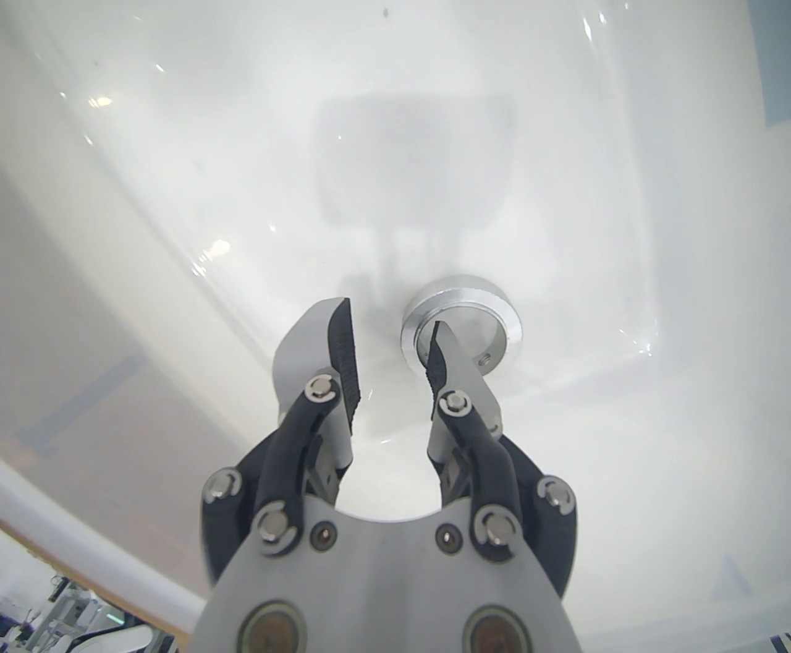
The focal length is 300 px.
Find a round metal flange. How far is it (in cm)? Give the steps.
Position in the image: (473, 305)
Endpoints: (402, 325), (521, 324)
Span in pixels = sqrt((521 - 402)**2 + (325 - 324)**2) = 119 px
True span ~ 4.8 cm
Distance = focal length * true span / span in pixels = 300 * 4.8 / 119 = 12.1 cm
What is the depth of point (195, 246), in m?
0.13
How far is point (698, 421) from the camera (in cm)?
14.5
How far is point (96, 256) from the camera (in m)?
0.13
